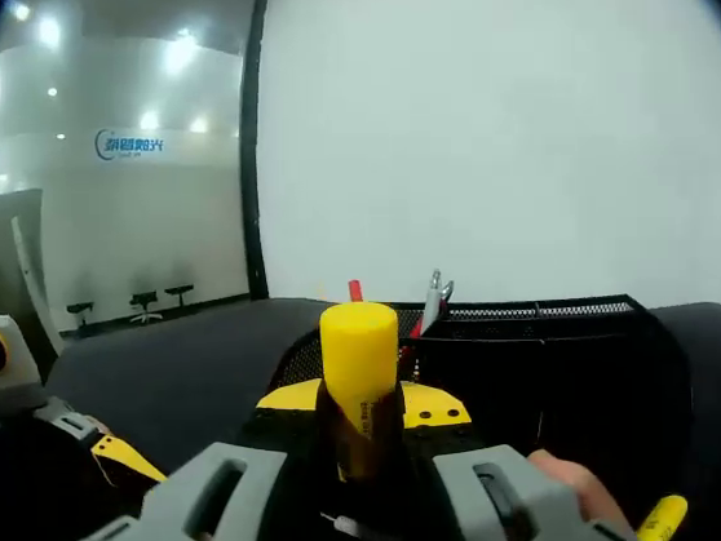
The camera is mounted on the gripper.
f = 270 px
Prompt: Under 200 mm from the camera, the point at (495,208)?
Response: no

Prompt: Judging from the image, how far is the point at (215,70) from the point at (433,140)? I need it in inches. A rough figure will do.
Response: Taking depth into account, the point at (215,70) and the point at (433,140) are 35 in apart.

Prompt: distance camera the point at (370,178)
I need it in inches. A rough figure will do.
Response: The camera sees the point at (370,178) at a depth of 23 in.

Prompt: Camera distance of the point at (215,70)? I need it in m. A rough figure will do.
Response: From the viewpoint of this photo, the point at (215,70) is 0.72 m away.

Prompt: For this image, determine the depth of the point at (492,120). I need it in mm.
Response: The camera sees the point at (492,120) at a depth of 397 mm.

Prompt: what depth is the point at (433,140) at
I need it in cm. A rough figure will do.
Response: The point at (433,140) has a depth from the camera of 48 cm.

